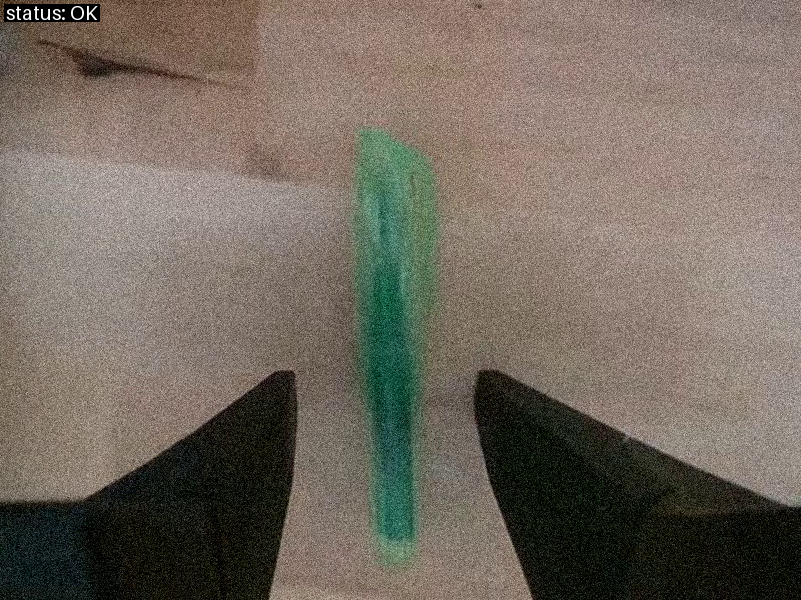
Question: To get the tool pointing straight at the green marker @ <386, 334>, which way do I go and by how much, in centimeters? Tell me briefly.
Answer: That's 0.1 cm left and 1.2 cm up.

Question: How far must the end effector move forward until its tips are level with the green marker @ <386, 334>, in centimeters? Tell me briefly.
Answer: The green marker @ <386, 334> is 0.6 cm ahead.

